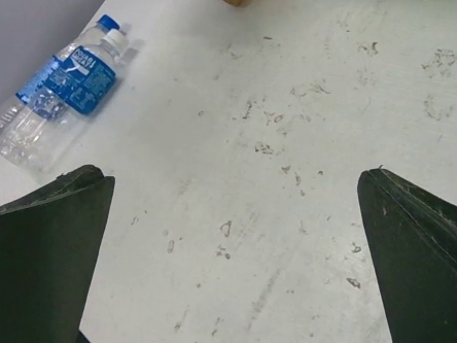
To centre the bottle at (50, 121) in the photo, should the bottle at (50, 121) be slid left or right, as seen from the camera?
Right
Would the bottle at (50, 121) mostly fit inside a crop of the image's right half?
No
